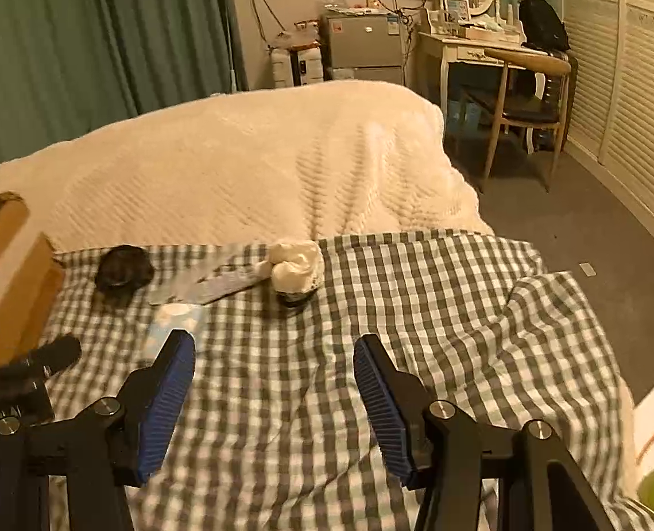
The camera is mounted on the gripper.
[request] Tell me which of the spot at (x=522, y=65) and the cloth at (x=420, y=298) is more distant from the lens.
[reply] spot at (x=522, y=65)
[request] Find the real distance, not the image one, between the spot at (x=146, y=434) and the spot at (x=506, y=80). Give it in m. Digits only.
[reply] 1.679
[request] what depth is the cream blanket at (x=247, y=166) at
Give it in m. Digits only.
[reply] 0.484
